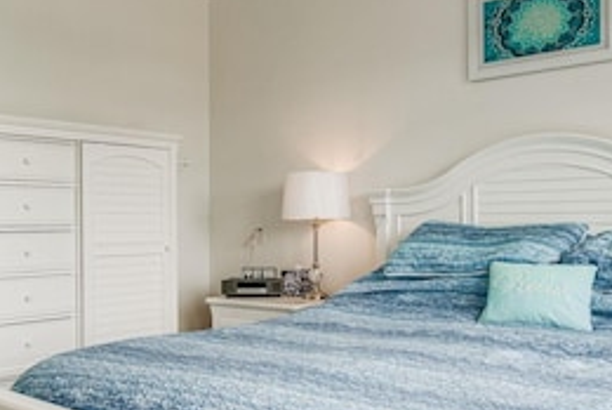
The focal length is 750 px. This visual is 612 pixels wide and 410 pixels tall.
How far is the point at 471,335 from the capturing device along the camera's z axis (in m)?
2.35

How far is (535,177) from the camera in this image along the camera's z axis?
3298 millimetres

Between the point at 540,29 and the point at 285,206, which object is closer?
the point at 540,29

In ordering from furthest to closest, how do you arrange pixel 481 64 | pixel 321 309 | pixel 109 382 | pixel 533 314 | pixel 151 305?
1. pixel 151 305
2. pixel 481 64
3. pixel 321 309
4. pixel 533 314
5. pixel 109 382

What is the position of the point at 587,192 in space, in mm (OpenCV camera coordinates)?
(1214, -56, 3124)

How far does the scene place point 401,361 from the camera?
200 centimetres

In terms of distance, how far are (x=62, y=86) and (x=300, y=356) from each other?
2848 millimetres

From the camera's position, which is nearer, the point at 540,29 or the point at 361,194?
the point at 540,29

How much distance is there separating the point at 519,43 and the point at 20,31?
2.62 metres

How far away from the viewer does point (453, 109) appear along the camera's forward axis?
373 cm

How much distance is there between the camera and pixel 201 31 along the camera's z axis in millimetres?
5072

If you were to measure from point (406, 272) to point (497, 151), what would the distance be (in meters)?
0.74

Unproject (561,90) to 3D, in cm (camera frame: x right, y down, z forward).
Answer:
(117, -52, 332)

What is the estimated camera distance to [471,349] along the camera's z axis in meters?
2.13

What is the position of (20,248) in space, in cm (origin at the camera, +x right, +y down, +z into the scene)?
(-131, 21, 369)

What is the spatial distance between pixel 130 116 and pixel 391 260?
211 cm

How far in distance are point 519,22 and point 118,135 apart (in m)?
2.10

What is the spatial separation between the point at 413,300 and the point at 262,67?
220 cm

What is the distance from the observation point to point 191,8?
5.03 metres

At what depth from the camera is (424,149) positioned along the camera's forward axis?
384cm

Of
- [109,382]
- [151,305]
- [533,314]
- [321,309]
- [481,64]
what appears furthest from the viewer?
[151,305]

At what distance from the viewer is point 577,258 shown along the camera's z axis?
2.78 meters
